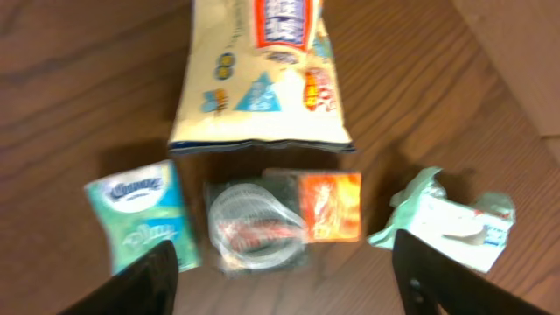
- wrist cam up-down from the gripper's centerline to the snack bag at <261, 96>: Up 28 mm.
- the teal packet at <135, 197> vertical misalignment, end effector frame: Down 27 mm.
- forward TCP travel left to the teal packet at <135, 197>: 79 mm.
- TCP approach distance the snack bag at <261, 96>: 120 mm.
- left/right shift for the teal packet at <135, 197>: Left 90 mm.
